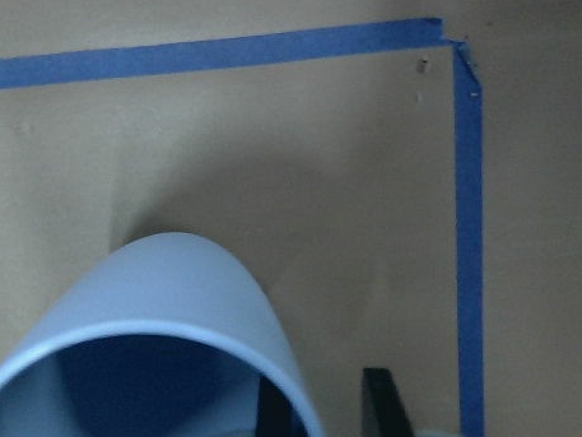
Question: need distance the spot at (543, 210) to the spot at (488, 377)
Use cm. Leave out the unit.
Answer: 7.1

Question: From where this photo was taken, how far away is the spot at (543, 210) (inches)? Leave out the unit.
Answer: 8.5

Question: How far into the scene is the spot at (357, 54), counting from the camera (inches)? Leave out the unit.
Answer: 7.8

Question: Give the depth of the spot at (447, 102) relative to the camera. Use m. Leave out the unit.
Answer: 0.204

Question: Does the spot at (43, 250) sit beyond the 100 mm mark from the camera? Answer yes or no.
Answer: Yes

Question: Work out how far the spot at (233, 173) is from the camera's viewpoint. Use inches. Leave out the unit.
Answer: 8.3

